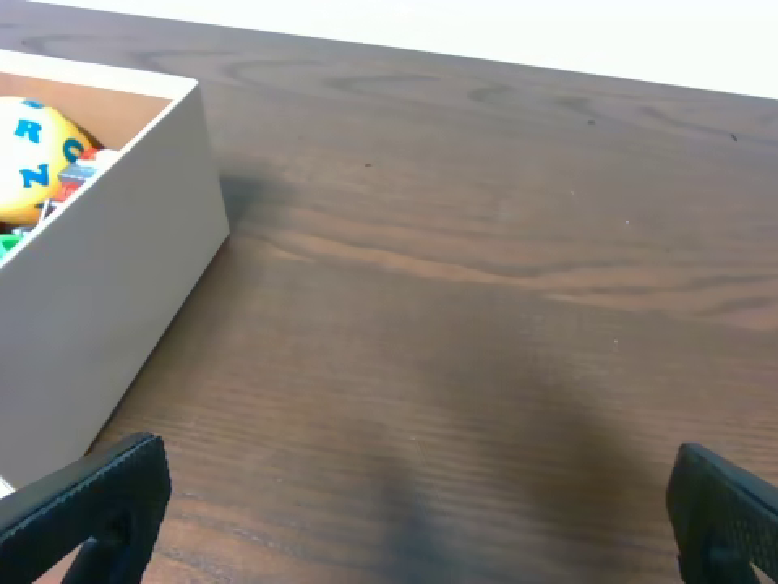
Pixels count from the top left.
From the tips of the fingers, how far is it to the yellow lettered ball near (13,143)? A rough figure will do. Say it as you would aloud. two hundred seventy-one millimetres
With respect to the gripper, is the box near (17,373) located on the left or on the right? left
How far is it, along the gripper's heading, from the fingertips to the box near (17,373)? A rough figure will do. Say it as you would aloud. eighty-three millimetres
